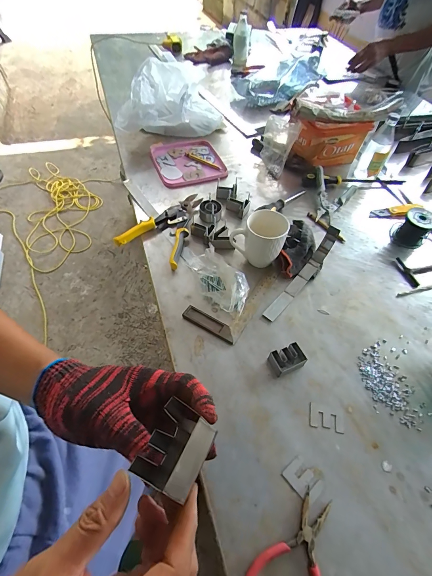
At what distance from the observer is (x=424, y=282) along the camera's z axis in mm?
655

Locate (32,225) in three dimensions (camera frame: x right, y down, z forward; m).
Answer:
(-1.060, -0.361, 1.785)

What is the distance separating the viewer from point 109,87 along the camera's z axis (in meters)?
1.394

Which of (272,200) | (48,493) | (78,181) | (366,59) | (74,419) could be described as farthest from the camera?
(78,181)

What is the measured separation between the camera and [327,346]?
55.8 cm

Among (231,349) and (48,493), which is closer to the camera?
(48,493)

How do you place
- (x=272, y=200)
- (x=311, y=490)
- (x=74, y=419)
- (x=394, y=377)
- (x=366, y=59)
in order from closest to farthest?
(x=74, y=419) < (x=311, y=490) < (x=394, y=377) < (x=272, y=200) < (x=366, y=59)

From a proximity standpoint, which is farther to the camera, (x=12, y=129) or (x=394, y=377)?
(x=12, y=129)

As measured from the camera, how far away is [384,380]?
0.519m

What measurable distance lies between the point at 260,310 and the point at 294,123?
57.7 cm

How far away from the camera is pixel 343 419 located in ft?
1.576

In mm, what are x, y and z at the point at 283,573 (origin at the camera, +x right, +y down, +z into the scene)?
(84, 351, 365)

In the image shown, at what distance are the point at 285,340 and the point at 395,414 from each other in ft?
0.691

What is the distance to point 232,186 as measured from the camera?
2.617 feet

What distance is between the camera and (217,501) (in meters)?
0.414

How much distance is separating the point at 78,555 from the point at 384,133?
1013 millimetres

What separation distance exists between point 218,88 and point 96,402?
4.471ft

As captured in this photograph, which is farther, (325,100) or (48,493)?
(325,100)

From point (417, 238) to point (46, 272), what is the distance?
1.609m

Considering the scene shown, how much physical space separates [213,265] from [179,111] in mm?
515

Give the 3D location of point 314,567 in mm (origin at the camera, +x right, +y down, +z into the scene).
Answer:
(122, 346, 367)

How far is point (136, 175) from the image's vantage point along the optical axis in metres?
0.828

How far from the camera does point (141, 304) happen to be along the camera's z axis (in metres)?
1.479
